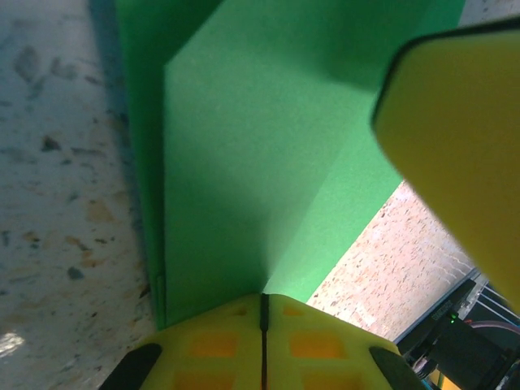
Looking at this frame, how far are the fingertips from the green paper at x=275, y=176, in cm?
around 4.3 cm
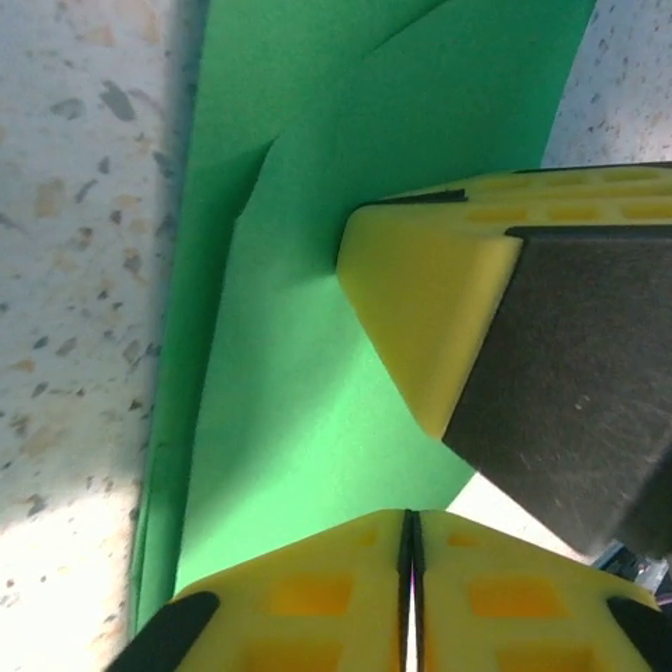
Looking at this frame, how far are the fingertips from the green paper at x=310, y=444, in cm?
around 3.8 cm
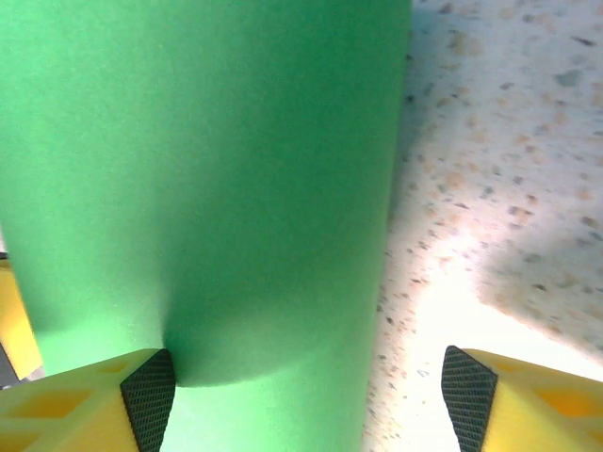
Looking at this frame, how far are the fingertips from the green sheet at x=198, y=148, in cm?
around 5.9 cm
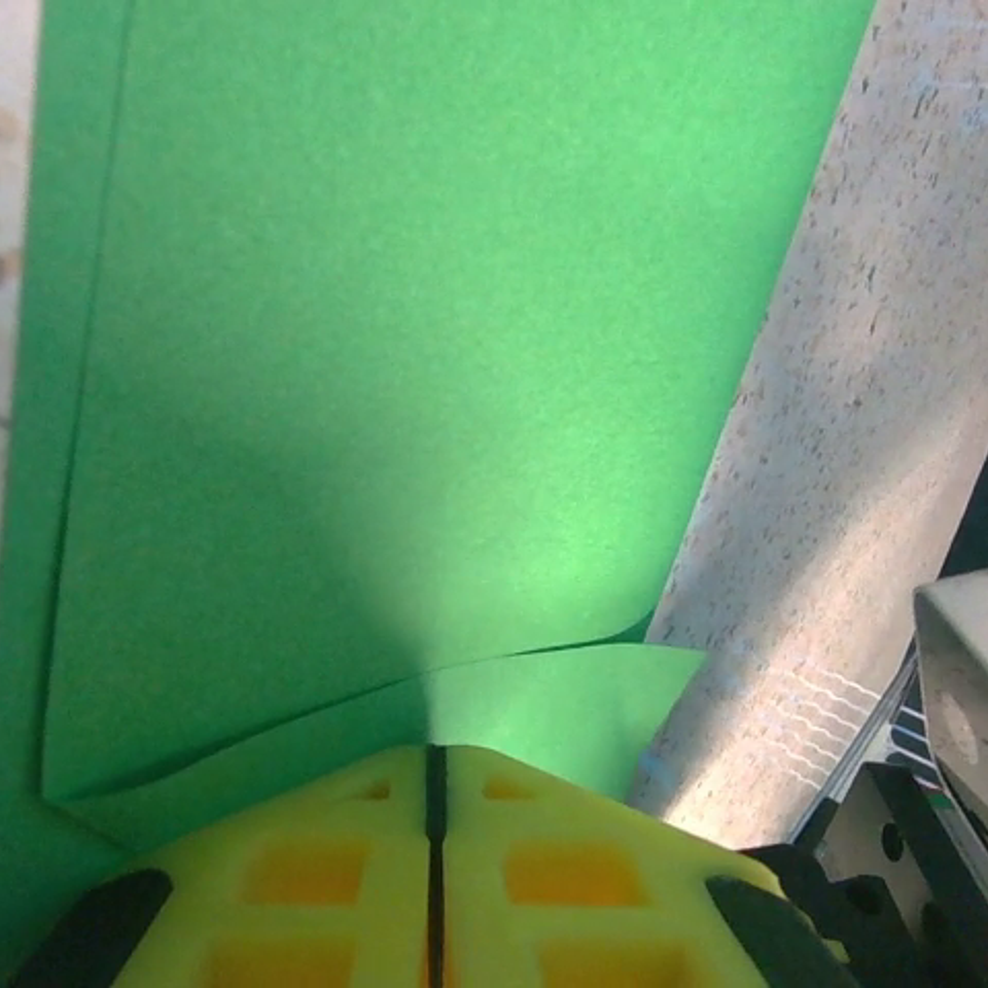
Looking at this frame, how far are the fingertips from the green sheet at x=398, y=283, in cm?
around 5.9 cm
